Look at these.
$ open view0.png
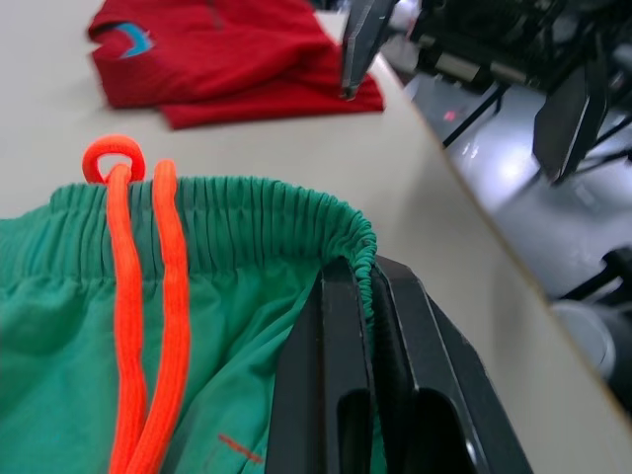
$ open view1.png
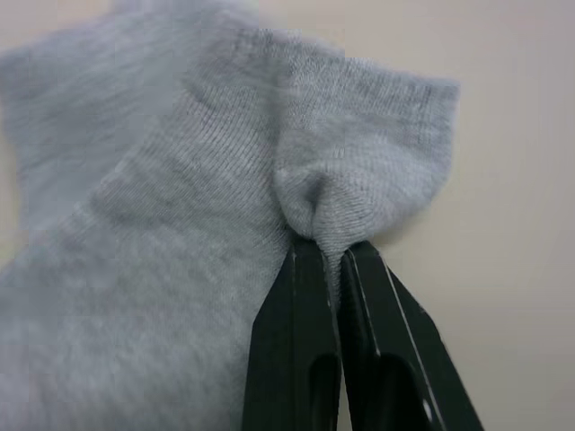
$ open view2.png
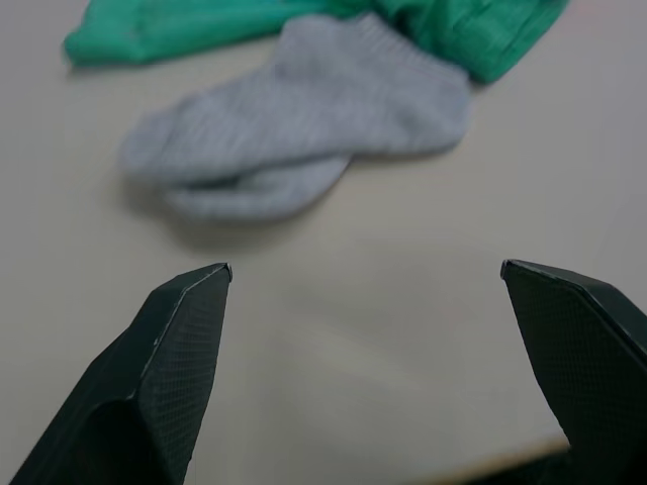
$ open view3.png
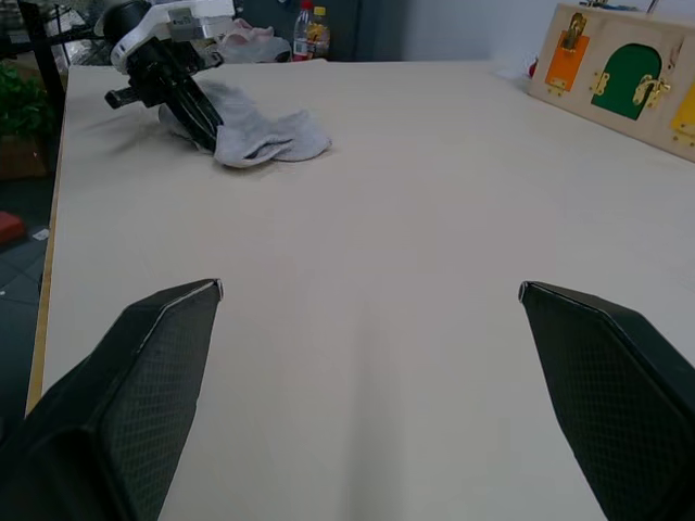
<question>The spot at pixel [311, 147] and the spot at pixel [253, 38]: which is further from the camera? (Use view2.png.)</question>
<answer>The spot at pixel [253, 38].</answer>
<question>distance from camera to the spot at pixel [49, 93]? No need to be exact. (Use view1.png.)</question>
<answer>10 cm.</answer>
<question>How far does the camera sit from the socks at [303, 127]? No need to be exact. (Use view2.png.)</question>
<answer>19 cm.</answer>
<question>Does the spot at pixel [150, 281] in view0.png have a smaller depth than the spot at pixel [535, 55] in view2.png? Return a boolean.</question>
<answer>True</answer>
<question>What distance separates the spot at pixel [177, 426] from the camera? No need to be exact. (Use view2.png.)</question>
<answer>6 cm.</answer>
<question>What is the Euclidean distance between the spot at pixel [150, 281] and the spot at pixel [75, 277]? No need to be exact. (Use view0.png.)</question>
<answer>2 cm.</answer>
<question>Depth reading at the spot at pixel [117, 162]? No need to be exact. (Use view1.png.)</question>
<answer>9 cm.</answer>
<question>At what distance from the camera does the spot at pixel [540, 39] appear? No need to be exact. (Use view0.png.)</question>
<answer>15 cm.</answer>
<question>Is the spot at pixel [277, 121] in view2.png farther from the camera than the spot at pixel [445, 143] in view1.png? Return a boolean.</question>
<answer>True</answer>
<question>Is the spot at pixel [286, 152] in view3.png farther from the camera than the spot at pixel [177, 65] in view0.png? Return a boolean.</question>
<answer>True</answer>
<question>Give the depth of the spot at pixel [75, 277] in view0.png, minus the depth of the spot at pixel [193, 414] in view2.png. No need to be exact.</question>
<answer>3 cm.</answer>
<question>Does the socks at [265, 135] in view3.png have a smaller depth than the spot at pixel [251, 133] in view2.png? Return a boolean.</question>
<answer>False</answer>
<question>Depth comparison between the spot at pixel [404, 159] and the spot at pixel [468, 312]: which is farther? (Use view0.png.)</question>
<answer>The spot at pixel [404, 159].</answer>
